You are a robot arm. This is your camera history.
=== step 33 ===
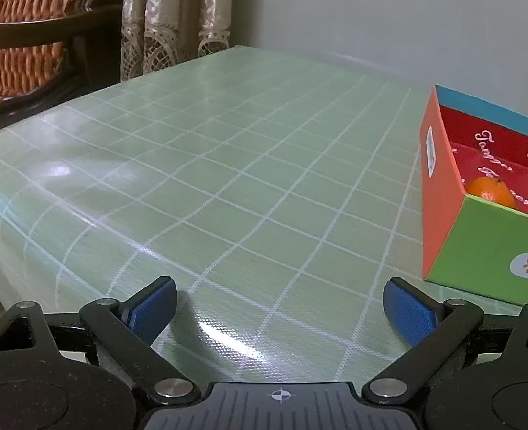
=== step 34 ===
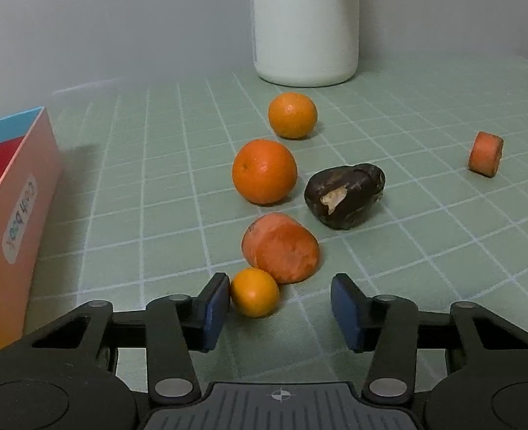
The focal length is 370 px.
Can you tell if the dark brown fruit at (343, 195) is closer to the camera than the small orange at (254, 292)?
no
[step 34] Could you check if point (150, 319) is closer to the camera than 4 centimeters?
no
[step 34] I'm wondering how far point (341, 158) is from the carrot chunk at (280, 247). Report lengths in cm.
12.4 centimeters
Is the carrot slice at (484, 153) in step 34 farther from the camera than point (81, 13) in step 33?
no
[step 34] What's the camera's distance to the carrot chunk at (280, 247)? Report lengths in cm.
16.7 centimeters
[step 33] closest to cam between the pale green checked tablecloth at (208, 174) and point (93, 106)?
the pale green checked tablecloth at (208, 174)
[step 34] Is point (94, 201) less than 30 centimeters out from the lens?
yes
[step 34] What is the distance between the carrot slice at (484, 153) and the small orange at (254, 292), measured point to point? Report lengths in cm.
18.8 centimeters
